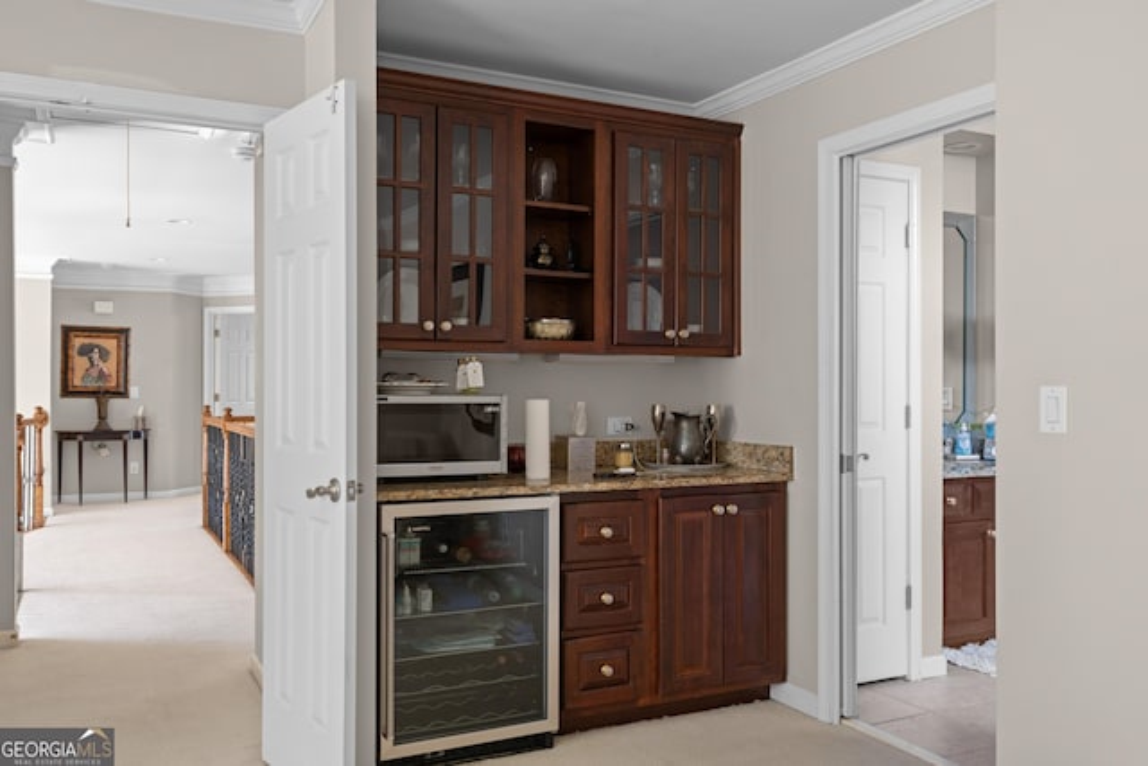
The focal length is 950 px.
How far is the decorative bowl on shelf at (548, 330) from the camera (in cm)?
382.1
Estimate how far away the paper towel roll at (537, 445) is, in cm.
360.9
